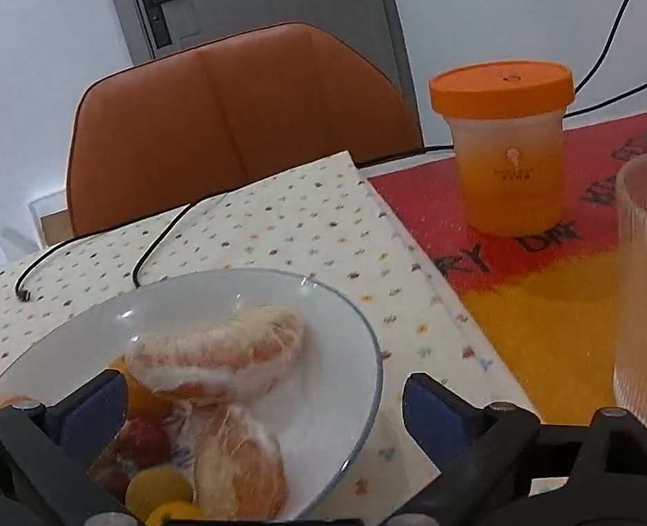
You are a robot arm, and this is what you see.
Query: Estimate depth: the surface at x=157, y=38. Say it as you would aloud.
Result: one hundred forty-seven centimetres
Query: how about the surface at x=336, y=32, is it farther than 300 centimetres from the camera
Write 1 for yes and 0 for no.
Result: 0
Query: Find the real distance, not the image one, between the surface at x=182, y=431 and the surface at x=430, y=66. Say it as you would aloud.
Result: one hundred fifty-one centimetres
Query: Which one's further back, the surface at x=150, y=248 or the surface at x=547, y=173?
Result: the surface at x=150, y=248
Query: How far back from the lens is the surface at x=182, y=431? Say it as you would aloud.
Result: twenty-one centimetres
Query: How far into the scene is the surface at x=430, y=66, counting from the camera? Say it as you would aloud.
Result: one hundred fifty centimetres
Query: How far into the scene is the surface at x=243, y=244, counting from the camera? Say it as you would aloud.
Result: forty-two centimetres
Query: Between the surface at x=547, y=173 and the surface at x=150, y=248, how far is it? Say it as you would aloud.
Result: thirty-three centimetres
